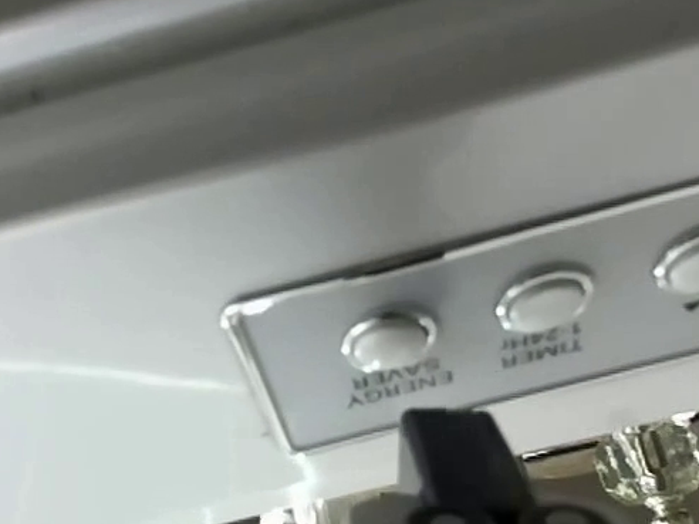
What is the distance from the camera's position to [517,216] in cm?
15.5

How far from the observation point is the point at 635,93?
0.141 metres

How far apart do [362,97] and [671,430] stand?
615 mm

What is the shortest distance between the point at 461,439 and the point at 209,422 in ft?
0.161

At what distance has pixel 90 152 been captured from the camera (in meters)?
0.139

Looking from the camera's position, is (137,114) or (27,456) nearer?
(137,114)

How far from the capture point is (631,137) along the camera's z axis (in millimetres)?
147

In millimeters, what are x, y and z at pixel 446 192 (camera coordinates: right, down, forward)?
(13, -10, 148)

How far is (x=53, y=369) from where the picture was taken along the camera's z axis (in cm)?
16.1

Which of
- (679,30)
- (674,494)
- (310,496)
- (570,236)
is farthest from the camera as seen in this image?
(674,494)

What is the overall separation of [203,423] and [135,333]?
2.9cm

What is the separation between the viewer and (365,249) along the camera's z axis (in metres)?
0.154

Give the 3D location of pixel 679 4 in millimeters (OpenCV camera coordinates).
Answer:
(41, -32, 139)

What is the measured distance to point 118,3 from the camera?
12.5 cm

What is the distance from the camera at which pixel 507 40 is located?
0.456ft

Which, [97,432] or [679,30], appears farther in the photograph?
[97,432]

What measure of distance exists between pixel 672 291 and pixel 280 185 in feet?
0.236

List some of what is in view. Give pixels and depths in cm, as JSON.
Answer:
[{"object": "round ENERGY SAVER button", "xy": [389, 342], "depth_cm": 17.0}, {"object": "TIMER button", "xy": [543, 301], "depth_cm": 16.9}]
